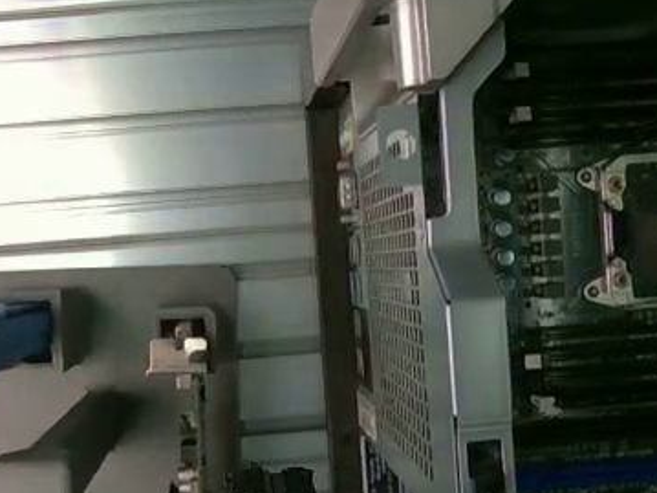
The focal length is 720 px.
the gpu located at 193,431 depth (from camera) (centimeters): 29.6
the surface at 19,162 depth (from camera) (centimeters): 35.2
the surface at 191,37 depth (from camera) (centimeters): 36.4
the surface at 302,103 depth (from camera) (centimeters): 37.0
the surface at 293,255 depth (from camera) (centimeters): 36.9
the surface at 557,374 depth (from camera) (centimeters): 36.3
